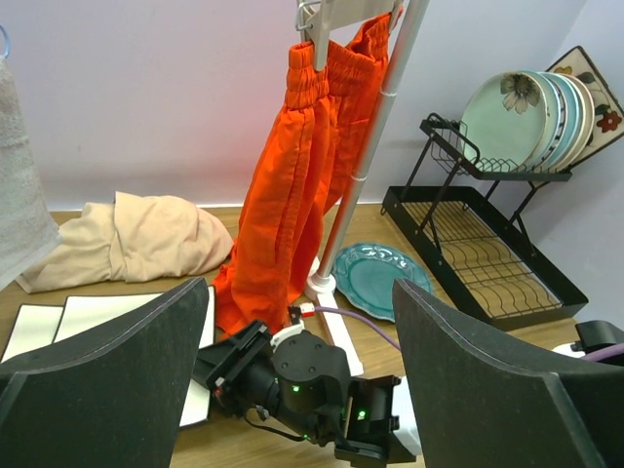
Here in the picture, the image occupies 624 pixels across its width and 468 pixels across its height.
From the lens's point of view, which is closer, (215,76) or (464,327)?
(464,327)

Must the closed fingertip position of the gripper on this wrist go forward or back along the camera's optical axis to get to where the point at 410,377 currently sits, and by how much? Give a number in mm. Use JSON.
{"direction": "back", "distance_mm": 20}

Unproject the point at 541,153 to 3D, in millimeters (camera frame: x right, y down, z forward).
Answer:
(422, -158, 702)

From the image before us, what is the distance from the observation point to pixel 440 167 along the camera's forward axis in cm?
97.1

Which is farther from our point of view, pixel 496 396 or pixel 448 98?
pixel 448 98

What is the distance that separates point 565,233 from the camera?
871 millimetres

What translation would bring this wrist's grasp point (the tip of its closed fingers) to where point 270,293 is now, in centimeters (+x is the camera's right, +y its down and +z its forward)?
(-5.1, 5.3, 34.7)

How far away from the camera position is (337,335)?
2.026 ft

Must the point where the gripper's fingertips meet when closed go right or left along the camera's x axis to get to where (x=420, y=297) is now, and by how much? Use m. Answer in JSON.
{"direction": "right", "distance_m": 0.040}

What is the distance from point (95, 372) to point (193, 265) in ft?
1.989

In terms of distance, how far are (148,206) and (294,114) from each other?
46.9 cm

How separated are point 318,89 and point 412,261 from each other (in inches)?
21.36

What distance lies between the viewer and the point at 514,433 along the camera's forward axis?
65 mm

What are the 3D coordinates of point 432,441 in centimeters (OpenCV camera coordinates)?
(3.3, 5.7, 10.7)

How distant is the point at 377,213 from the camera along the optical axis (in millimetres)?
946

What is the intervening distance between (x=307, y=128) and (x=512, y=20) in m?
0.702

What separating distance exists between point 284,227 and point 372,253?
422 millimetres

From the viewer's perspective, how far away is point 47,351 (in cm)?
7.9

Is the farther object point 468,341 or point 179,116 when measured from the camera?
point 179,116

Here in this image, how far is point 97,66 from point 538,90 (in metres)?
0.747

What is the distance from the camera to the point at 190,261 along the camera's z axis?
653mm

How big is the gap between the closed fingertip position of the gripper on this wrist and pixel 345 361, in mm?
249

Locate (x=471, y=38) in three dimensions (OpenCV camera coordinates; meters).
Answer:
(0.319, -0.408, 0.770)

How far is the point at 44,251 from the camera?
0.539 meters

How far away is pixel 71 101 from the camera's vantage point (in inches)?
24.04

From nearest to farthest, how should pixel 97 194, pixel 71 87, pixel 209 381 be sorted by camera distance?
pixel 209 381, pixel 71 87, pixel 97 194

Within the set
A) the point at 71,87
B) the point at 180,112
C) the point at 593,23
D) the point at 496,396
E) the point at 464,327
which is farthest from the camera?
the point at 593,23
